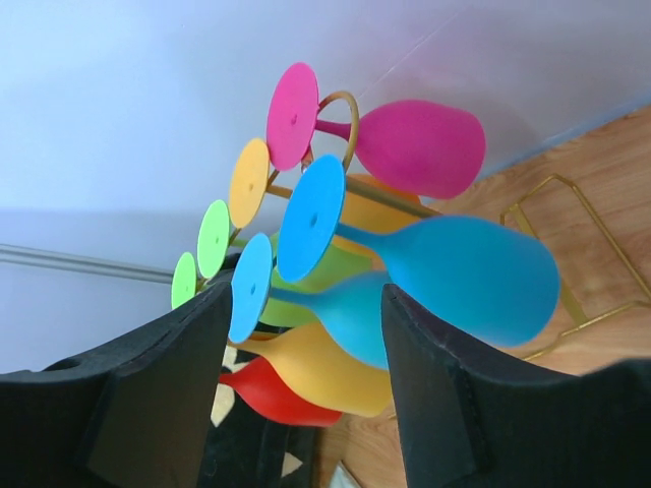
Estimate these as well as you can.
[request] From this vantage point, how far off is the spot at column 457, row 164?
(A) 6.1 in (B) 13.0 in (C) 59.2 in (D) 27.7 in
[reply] (B) 13.0 in
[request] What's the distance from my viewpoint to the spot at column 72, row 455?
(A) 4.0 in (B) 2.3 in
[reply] (B) 2.3 in
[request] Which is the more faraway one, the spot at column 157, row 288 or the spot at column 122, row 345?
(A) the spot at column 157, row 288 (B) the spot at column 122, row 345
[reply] (A) the spot at column 157, row 288
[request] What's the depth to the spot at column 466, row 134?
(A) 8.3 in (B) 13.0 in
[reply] (B) 13.0 in
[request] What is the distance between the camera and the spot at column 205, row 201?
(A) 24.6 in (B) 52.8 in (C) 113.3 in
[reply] (A) 24.6 in
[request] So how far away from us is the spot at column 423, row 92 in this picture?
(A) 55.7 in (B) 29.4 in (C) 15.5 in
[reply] (C) 15.5 in
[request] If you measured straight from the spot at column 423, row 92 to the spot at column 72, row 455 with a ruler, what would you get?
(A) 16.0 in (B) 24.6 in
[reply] (A) 16.0 in
